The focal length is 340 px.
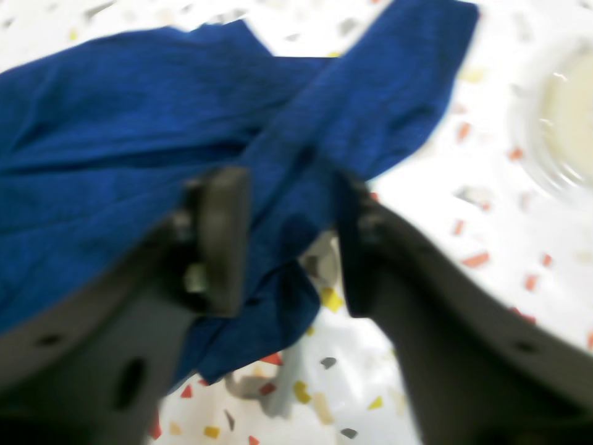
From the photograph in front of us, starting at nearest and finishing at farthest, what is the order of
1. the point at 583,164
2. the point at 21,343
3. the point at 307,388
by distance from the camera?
1. the point at 21,343
2. the point at 583,164
3. the point at 307,388

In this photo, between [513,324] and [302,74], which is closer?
[513,324]

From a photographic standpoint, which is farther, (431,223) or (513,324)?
(431,223)

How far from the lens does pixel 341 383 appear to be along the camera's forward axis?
18.3 cm

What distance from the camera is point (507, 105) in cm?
17.0

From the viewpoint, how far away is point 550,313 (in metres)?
0.168

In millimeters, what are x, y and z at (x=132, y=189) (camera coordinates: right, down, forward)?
(-81, -16, 164)

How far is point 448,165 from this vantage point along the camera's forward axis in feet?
0.574

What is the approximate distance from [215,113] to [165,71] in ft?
0.107

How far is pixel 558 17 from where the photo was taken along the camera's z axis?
6.51 inches

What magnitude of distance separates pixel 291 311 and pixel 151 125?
11.6 cm

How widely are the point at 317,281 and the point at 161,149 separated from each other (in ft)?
0.340

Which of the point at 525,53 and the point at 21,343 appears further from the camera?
the point at 525,53

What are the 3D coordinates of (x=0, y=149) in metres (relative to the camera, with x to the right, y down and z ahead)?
(-0.150, -0.037, 0.166)

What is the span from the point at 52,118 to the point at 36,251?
2.62 inches

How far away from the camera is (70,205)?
16.4 cm

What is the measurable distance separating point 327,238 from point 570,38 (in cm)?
15.1

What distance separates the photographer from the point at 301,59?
0.181 m

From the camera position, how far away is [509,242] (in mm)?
171

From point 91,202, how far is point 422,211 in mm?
167

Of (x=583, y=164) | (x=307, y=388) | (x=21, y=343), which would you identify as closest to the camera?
(x=21, y=343)

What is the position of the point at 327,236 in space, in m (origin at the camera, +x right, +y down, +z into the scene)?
(0.016, 0.007, 0.178)

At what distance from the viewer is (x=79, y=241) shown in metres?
0.161
